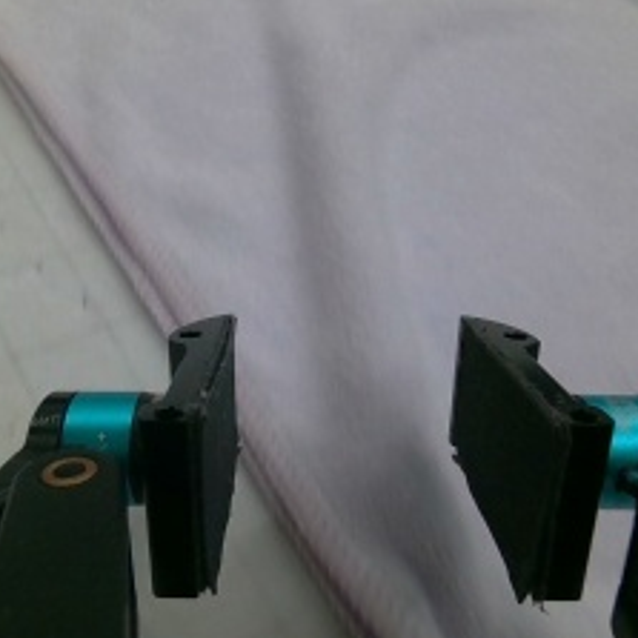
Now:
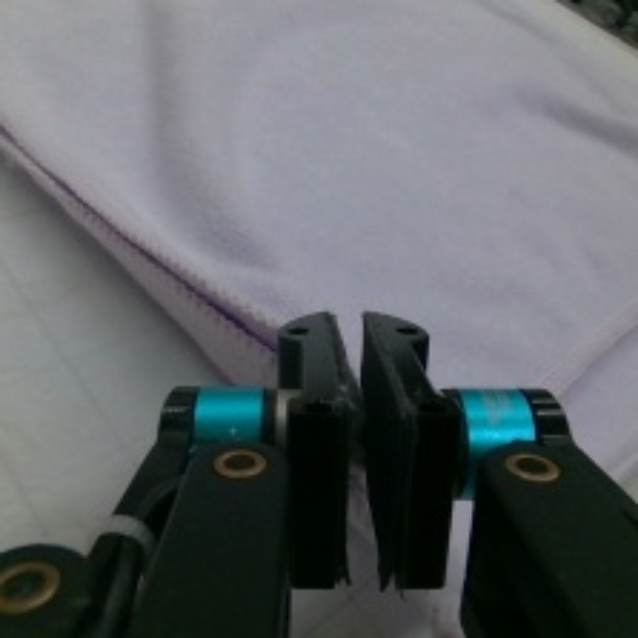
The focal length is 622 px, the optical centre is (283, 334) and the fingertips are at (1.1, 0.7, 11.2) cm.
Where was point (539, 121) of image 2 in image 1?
out of view
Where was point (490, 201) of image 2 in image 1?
out of view
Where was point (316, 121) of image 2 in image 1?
[465, 173]
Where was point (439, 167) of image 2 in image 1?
[607, 227]
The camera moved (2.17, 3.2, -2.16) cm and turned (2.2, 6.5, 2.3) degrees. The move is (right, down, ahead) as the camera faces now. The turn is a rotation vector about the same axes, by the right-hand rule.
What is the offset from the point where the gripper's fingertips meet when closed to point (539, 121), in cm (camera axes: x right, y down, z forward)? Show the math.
Match in image 1: out of view, so can't triangulate
Depth: about 29.8 cm
Right of the camera = (x - centre x) * depth / focal length = (539 - 283) * 29.8 / 622 = 12.3 cm
Down from the camera = (y - centre y) * depth / focal length = (121 - 334) * 29.8 / 622 = -10.2 cm
Offset = (right, down, depth) - fingertips = (12.3, -10.2, 29.8) - (1.1, 0.7, 11.2) = (11.2, -10.9, 18.6) cm
Is that point where the fingertips would close? no
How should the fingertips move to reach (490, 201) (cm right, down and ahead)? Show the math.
Match in image 1: out of view, so can't triangulate
Depth: about 23.0 cm
Right of the camera = (x - centre x) * depth / focal length = (490 - 283) * 23.0 / 622 = 7.7 cm
Down from the camera = (y - centre y) * depth / focal length = (201 - 334) * 23.0 / 622 = -4.9 cm
Offset = (right, down, depth) - fingertips = (7.7, -4.9, 23.0) - (1.1, 0.7, 11.2) = (6.6, -5.6, 11.8) cm
Is that point where the fingertips would close? no
